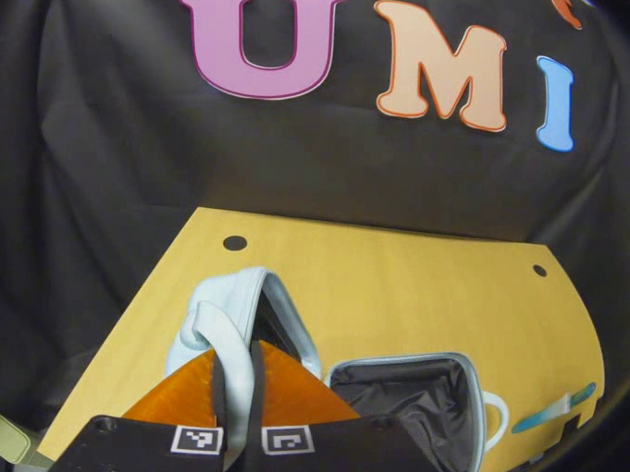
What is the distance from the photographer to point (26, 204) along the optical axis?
0.429 m

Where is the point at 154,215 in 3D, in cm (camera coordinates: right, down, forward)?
(-41.7, -6.0, 68.8)

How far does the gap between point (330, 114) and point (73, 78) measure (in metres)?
0.578

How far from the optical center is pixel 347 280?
0.576 m

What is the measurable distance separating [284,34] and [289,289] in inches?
21.00

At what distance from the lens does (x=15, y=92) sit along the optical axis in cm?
29.6

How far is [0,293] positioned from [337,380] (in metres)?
0.730

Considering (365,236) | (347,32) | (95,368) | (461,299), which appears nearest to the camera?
(95,368)

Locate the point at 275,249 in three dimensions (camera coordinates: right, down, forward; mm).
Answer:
(-83, 33, 618)

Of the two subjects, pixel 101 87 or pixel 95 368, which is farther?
pixel 101 87

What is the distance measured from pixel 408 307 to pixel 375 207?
285 millimetres

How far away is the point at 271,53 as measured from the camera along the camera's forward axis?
440mm

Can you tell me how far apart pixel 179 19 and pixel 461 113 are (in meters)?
0.602

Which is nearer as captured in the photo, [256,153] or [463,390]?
[463,390]

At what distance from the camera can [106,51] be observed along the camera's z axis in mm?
375

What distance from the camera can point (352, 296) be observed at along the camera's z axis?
543mm

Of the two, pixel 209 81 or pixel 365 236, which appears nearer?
pixel 209 81

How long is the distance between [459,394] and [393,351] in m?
0.149

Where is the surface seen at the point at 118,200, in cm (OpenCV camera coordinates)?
(-49.7, -10.2, 63.2)

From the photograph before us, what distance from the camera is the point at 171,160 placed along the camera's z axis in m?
0.589

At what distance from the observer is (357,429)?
0.231 ft

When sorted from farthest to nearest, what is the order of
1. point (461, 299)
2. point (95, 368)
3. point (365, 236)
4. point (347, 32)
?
point (365, 236) → point (461, 299) → point (347, 32) → point (95, 368)

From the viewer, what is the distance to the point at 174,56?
420mm
